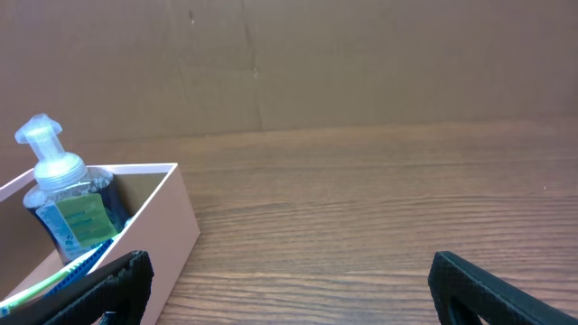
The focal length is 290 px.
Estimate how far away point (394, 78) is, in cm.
55.7
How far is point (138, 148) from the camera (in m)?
0.620
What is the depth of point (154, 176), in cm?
33.3
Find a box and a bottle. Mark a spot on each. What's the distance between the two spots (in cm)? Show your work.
Box: at (161, 233), depth ≈ 28.3 cm
Bottle: at (73, 199), depth ≈ 29.8 cm
Offset in the image plane ≈ 10.2 cm
Depth offset = 29.8 - 28.3 = 1.5 cm
Total distance = √(offset in the image plane² + depth offset²) = √(10.2² + 1.5²) = 10.3 cm
